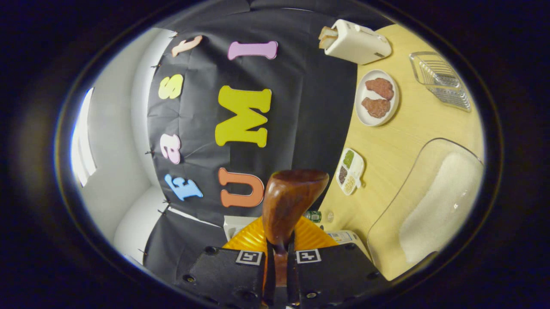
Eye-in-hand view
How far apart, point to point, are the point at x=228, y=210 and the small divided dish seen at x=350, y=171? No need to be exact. 775mm
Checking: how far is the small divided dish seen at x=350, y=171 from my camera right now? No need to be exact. 446mm
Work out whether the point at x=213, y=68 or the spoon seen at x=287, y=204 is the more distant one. The point at x=213, y=68
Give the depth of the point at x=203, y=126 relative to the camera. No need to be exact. 721mm
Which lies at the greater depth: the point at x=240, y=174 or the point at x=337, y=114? The point at x=240, y=174
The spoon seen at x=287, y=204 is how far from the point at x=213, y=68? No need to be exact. 898mm
